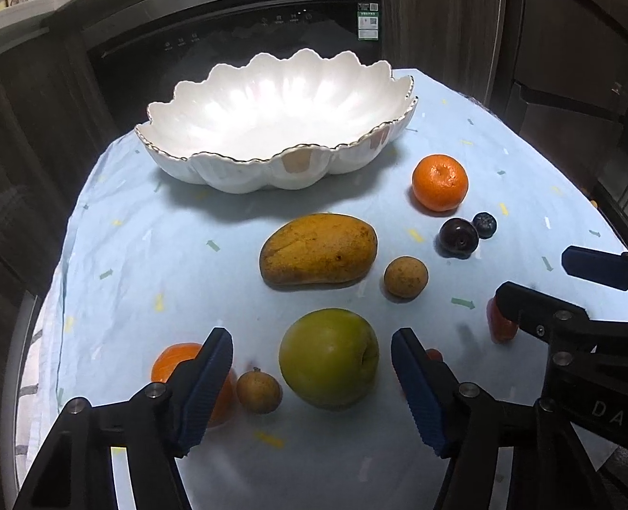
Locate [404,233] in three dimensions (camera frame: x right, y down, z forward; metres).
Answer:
(0.067, -0.016, 0.212)

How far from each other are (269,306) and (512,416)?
0.15 m

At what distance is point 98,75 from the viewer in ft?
1.27

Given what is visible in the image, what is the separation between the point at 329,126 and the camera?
31.0cm

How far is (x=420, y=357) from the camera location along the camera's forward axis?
0.293ft

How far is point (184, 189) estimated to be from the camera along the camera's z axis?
10.35 inches

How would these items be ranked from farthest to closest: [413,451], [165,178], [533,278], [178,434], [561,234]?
[165,178]
[561,234]
[533,278]
[413,451]
[178,434]

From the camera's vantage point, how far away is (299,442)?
0.13m

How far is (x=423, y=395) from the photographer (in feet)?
0.25

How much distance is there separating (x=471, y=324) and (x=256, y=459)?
147 millimetres

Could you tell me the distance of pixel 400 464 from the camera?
11.6cm

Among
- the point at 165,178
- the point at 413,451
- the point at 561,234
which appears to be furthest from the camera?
the point at 165,178

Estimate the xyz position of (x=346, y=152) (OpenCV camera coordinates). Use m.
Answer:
(0.022, -0.071, 0.195)

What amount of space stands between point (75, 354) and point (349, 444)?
20.1cm

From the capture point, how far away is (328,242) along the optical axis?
0.17 meters

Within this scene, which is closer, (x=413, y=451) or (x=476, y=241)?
(x=413, y=451)

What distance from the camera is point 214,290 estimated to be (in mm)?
192

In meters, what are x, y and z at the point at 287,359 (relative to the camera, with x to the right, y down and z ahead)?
(-0.012, 0.046, 0.124)

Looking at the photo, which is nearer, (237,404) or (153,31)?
(237,404)

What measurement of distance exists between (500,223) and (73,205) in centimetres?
62.4

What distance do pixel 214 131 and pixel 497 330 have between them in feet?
1.13

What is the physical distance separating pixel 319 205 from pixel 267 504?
0.694 ft

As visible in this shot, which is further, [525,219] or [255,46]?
[255,46]
